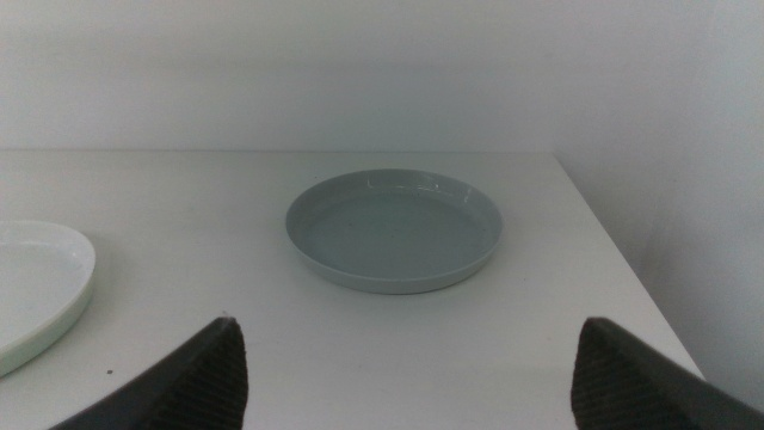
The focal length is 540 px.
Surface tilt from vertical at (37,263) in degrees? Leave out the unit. 86
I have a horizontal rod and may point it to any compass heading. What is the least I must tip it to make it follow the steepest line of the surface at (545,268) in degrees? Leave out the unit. 0
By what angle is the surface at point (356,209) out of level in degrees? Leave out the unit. 3
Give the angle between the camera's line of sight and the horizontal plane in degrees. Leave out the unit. 30
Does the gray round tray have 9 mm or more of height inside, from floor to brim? Yes
